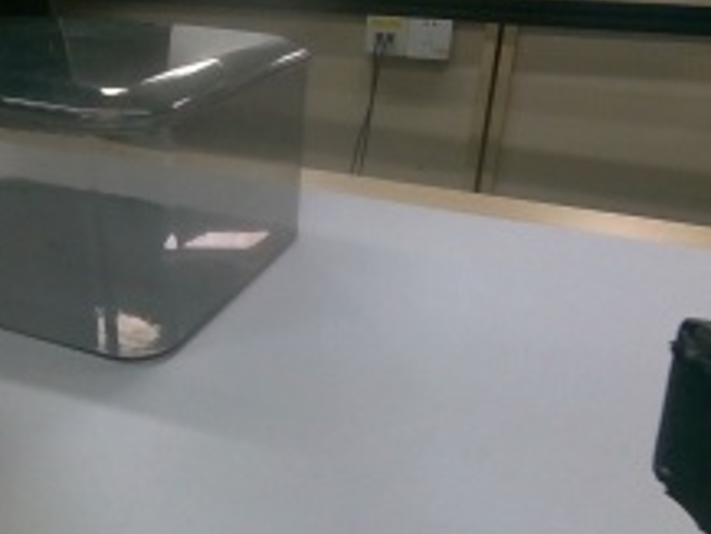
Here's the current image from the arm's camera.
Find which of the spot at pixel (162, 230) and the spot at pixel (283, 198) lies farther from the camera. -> The spot at pixel (283, 198)
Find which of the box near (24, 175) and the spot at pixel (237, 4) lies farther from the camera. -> The spot at pixel (237, 4)
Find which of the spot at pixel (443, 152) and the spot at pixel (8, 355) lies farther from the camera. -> The spot at pixel (443, 152)
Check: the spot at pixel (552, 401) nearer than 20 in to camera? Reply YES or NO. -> YES
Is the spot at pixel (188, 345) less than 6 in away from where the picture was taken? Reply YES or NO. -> NO
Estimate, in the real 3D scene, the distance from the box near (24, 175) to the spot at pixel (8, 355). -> 3.0 in
